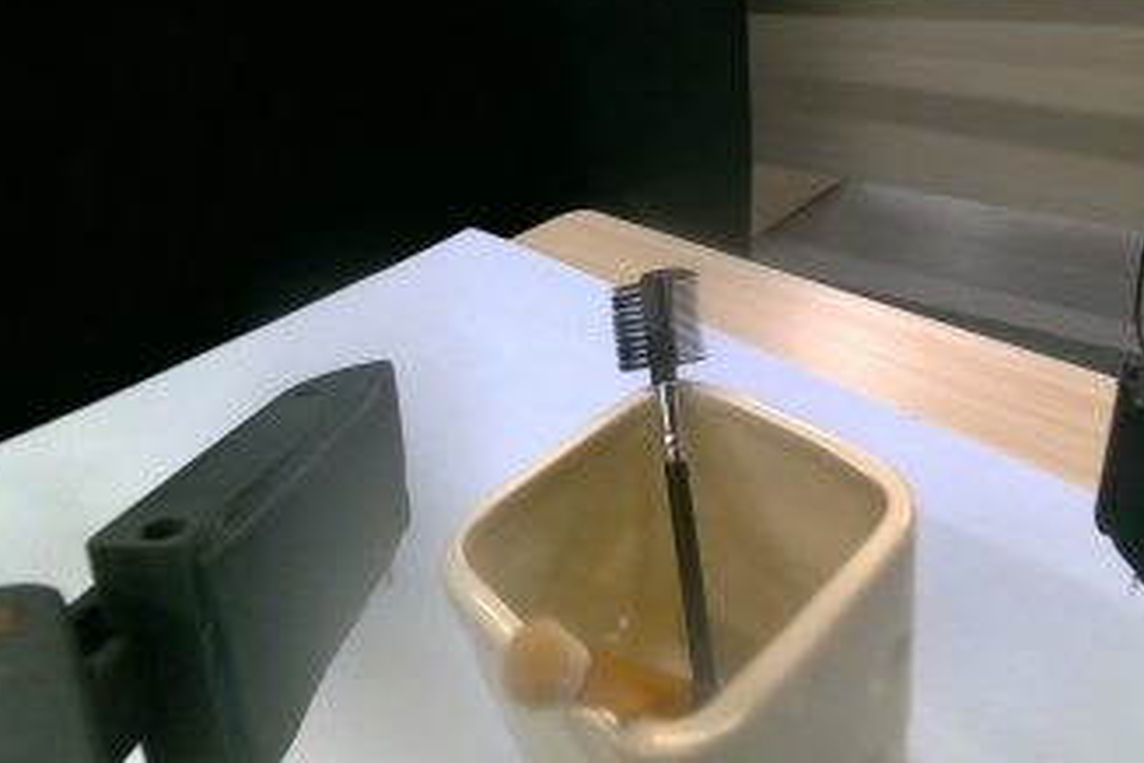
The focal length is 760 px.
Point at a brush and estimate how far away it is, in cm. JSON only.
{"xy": [558, 670], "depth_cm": 10.3}
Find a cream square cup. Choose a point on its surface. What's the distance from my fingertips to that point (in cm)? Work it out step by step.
Where the fingertips would meet: at (744, 399), depth ~ 11.2 cm
Cream square cup: at (558, 551), depth ~ 19.5 cm
Forward = object depth - fingertip depth = 19.5 - 11.2 = 8.3 cm
Right of the fingertips ~ -4.1 cm
Down from the fingertips ~ 4.5 cm
Total distance = sqrt(forward**2 + right**2 + down**2) = sqrt(8.3**2 + (-4.1)**2 + 4.5**2) = 10.3 cm
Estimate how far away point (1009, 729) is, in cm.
22.2
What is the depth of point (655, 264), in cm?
54.3
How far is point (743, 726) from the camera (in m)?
0.125
